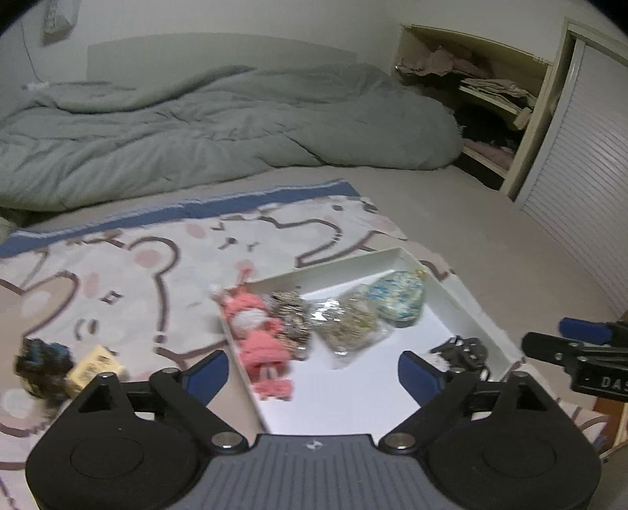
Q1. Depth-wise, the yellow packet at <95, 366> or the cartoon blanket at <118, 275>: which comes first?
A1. The yellow packet, by the look of it.

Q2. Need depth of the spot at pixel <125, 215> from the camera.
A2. The camera is 49.7 cm from the spot at pixel <125, 215>.

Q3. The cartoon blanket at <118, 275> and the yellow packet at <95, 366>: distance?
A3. Best guess: 17.5 cm.

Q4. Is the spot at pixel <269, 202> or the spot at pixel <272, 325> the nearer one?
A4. That would be the spot at pixel <272, 325>.

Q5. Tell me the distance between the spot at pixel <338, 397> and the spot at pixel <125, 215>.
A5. 52.5 cm

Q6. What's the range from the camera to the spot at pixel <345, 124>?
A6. Roughly 83.0 cm from the viewpoint.

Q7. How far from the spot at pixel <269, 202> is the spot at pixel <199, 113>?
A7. I'd say 43.3 cm.

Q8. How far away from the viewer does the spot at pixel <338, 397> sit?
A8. The spot at pixel <338, 397> sits about 32.0 cm away.

